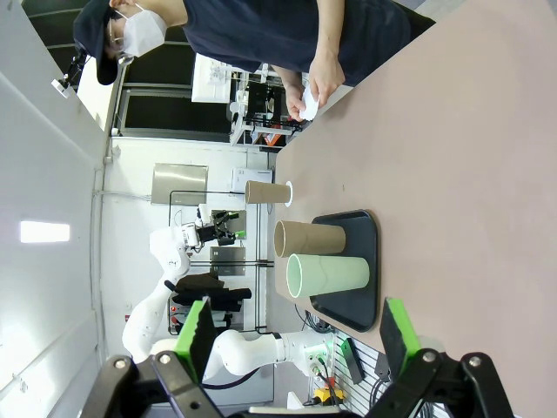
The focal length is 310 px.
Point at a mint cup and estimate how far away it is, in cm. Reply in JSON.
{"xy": [312, 274], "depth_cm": 58.1}
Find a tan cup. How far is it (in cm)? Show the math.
Location: (294, 237)
Opposite edges: (274, 238), (345, 238)
Apparent span = 345 − 274 = 71 px
Actual span ≈ 16.9 cm
Distance = focal length × actual span ÷ apparent span = 310 × 16.9 ÷ 71 = 73.8 cm
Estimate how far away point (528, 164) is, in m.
0.291
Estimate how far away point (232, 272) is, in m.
4.527
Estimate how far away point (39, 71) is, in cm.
204.2
